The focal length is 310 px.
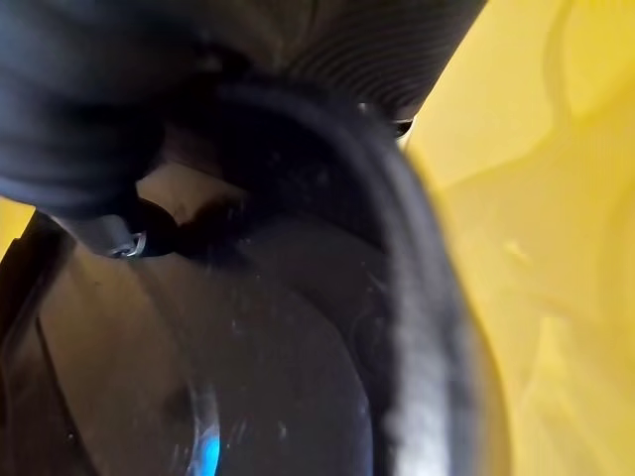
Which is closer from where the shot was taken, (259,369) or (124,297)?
(259,369)

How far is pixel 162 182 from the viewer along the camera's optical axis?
0.11 metres

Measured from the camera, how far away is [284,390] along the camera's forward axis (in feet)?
0.28

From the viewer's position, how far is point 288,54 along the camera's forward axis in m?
0.10

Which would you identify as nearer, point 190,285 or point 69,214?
point 69,214

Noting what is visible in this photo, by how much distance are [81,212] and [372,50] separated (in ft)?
0.27

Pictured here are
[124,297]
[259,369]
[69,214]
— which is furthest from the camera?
[124,297]

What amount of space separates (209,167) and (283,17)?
0.05m

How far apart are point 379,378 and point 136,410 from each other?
84mm

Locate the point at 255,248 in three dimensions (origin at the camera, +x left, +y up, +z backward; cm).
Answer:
(1.4, 0.1, -9.4)

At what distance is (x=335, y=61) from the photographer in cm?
8.1

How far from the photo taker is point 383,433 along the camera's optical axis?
7.2 centimetres

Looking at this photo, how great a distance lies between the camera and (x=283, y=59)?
9.5 centimetres

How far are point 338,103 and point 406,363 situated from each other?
6.0 centimetres

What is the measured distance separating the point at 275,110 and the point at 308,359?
6.4cm

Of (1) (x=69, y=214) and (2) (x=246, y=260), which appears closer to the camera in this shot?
(1) (x=69, y=214)

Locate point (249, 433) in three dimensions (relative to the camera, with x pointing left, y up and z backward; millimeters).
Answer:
(15, -50, -87)

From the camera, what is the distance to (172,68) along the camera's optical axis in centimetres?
6.8

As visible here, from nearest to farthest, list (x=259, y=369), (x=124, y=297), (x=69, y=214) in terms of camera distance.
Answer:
(x=69, y=214), (x=259, y=369), (x=124, y=297)

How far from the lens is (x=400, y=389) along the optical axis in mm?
62

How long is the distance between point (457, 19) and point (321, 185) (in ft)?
0.18

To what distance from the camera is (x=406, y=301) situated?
72 mm

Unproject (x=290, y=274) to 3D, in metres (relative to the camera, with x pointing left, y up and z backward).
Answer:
(0.004, -0.006, -0.089)
